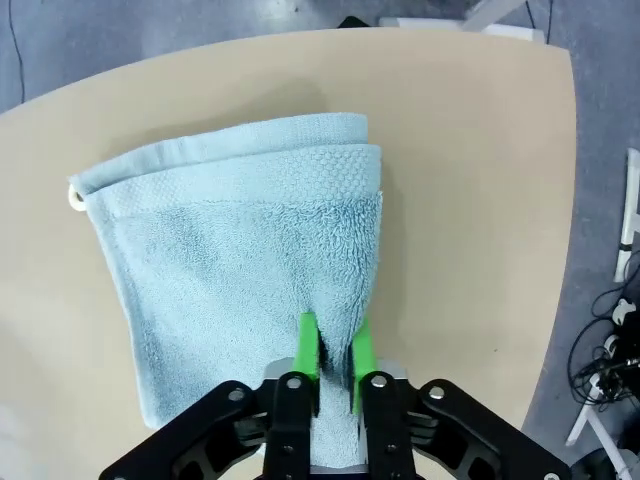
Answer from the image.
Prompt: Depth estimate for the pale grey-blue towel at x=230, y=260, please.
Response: It's about 0.165 m away.

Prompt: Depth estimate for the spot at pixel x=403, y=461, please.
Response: It's about 0.073 m away.

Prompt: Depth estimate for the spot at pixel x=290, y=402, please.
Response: It's about 0.096 m away.

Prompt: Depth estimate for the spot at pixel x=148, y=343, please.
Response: It's about 0.187 m away.

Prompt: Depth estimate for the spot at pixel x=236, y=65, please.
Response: It's about 0.166 m away.

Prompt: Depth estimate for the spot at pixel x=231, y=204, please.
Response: It's about 0.157 m away.

